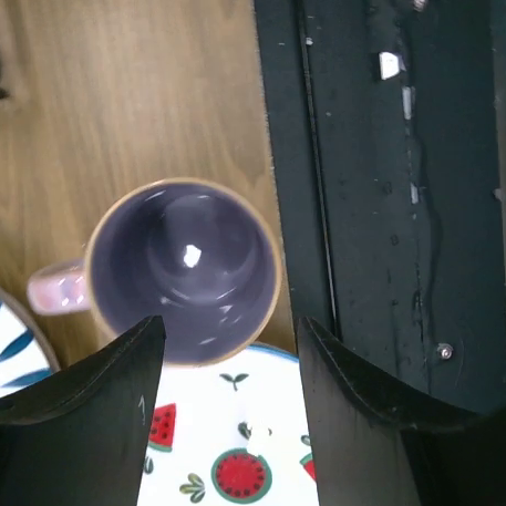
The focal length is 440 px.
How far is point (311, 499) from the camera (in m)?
0.30
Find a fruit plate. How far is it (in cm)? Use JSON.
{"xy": [229, 465], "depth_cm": 29.6}
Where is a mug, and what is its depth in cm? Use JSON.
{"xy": [183, 251], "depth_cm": 28.5}
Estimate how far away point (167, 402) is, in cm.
29.0
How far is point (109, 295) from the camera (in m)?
0.20
